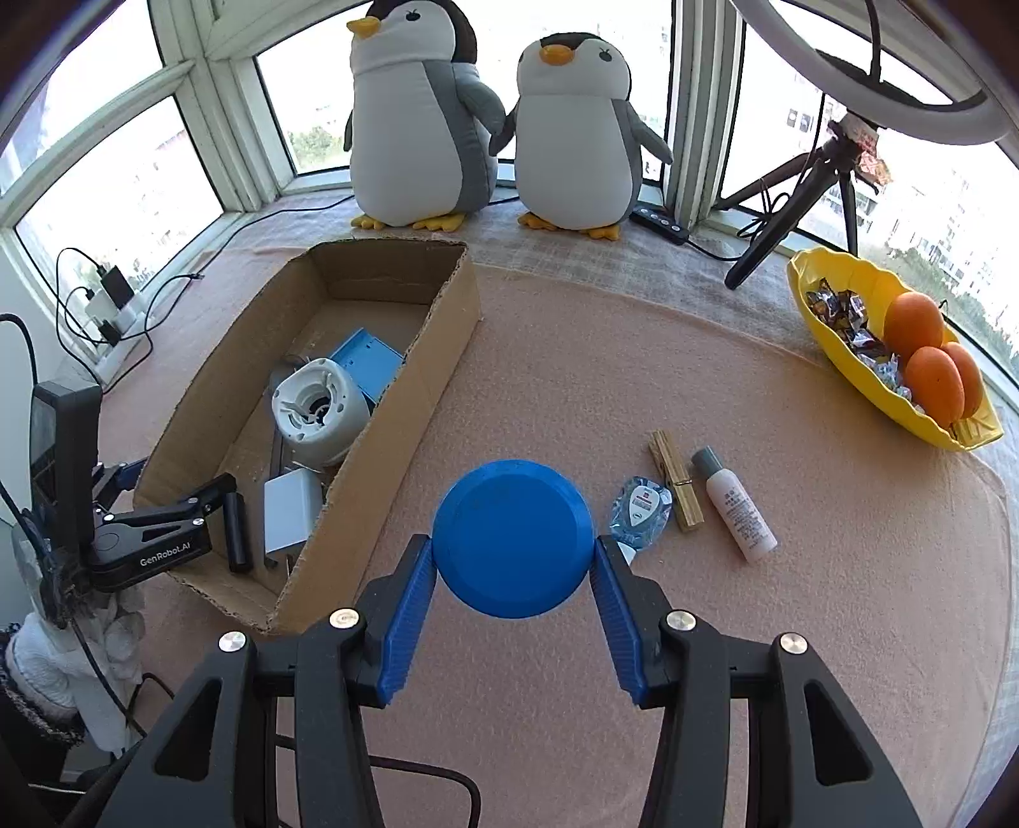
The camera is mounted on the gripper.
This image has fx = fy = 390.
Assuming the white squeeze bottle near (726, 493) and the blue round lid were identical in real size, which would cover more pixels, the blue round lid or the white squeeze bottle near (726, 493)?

The blue round lid

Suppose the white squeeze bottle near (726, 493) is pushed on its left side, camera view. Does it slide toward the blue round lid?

No

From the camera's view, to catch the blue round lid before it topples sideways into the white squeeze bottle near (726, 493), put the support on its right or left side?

Right

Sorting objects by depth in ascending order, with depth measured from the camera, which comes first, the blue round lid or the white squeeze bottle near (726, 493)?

The blue round lid

